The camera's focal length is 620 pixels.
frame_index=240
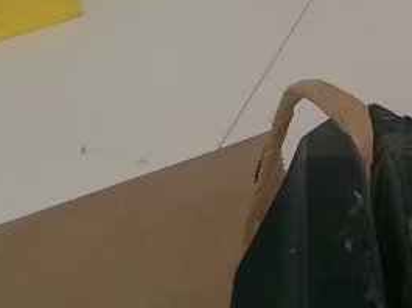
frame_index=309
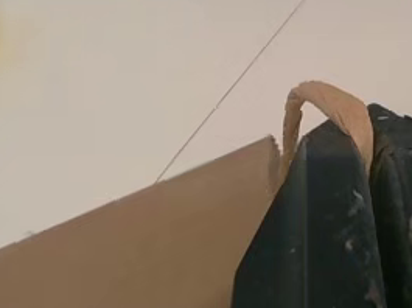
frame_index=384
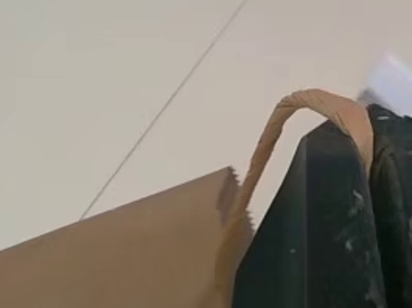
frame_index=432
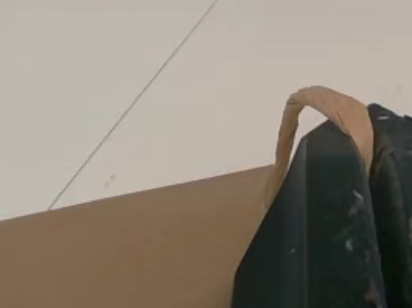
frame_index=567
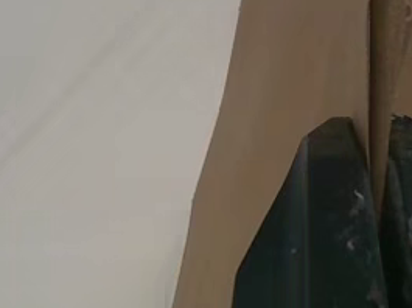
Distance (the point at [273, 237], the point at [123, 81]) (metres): 0.372
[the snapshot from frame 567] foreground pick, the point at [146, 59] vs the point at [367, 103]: point at [367, 103]
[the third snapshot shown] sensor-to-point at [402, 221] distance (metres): 0.064
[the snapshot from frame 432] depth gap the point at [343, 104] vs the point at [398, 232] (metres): 0.026
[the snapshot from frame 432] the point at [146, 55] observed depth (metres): 0.517
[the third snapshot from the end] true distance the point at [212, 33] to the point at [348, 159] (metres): 0.513
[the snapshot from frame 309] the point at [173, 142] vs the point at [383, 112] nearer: point at [383, 112]
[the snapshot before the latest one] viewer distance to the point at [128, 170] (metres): 0.415
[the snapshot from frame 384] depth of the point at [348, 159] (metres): 0.074
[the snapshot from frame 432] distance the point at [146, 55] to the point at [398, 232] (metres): 0.467
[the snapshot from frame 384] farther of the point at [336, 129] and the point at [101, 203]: point at [101, 203]
